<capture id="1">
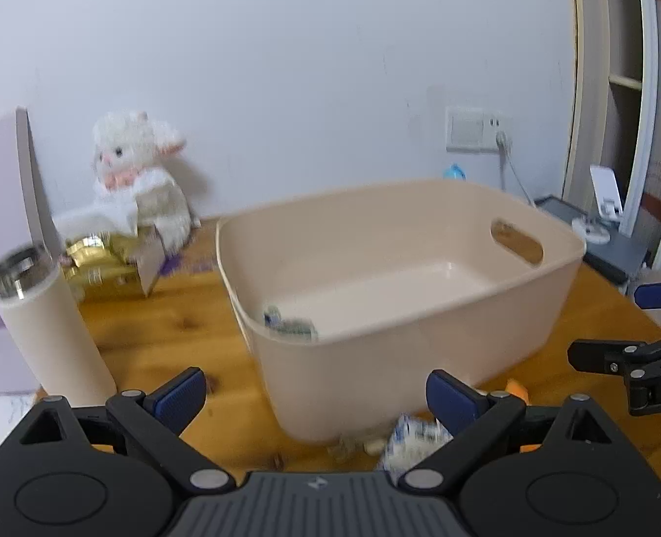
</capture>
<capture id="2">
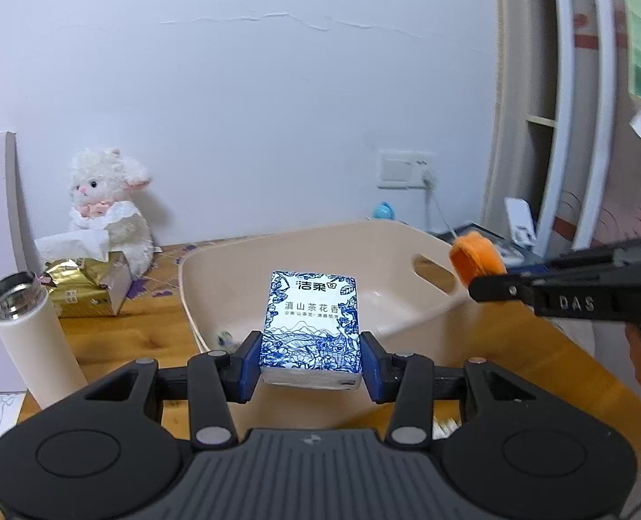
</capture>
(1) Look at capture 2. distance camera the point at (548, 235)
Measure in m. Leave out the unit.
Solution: 0.765
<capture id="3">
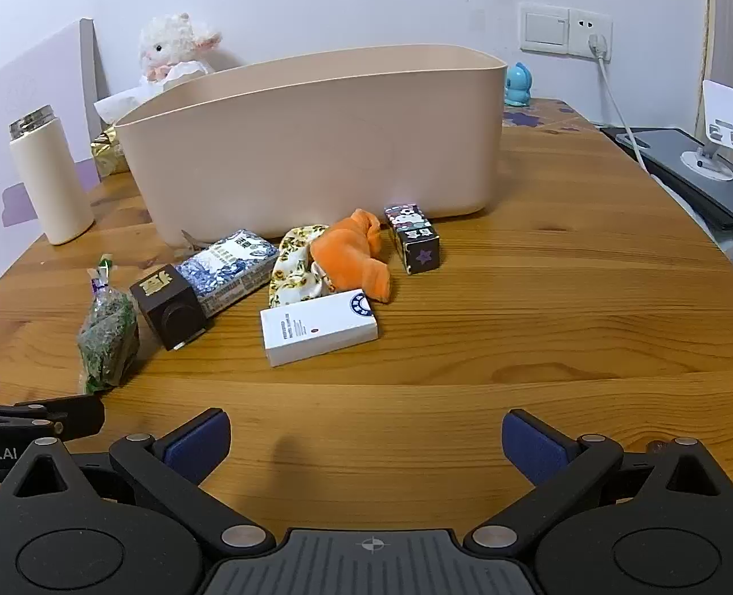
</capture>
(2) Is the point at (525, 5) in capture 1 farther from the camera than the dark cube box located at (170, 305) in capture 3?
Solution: yes
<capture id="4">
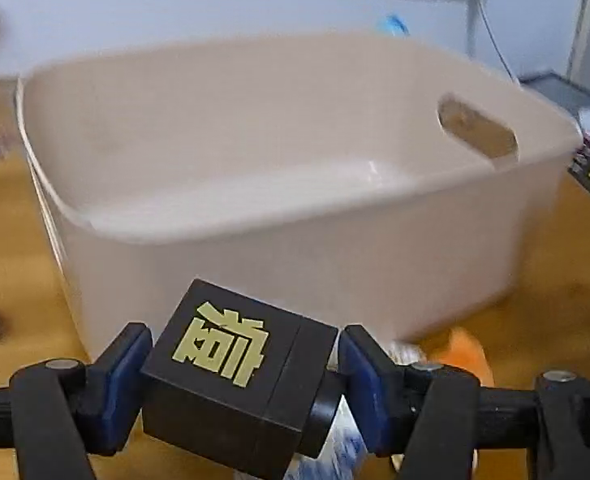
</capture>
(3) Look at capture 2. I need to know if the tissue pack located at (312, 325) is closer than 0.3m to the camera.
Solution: yes
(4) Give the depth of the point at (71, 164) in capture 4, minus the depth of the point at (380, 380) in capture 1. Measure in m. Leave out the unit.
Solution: 0.161
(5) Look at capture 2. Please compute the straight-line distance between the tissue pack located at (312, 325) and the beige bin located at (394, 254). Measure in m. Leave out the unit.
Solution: 0.330
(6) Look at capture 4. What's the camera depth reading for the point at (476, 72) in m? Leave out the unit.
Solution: 0.400
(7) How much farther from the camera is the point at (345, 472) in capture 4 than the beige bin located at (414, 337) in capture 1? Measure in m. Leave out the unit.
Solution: 0.044
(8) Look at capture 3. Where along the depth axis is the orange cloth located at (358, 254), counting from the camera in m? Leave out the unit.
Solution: 0.242
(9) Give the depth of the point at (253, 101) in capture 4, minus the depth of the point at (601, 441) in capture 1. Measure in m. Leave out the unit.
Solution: 0.356
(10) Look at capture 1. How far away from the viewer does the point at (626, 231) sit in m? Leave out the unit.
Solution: 0.670
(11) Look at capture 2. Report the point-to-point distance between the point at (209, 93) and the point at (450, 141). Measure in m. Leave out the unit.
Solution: 0.594
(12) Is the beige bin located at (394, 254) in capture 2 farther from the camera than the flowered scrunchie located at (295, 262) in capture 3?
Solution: yes
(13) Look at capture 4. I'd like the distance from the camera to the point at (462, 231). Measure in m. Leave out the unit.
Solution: 0.286
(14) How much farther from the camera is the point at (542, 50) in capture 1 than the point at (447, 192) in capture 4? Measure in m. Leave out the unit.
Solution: 0.358
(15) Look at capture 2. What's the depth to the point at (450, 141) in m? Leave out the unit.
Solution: 0.780
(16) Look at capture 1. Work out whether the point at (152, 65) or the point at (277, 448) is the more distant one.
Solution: point at (152, 65)
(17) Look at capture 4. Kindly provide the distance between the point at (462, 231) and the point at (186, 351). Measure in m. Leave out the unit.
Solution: 0.189
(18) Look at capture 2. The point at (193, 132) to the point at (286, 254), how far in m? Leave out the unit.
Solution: 0.341
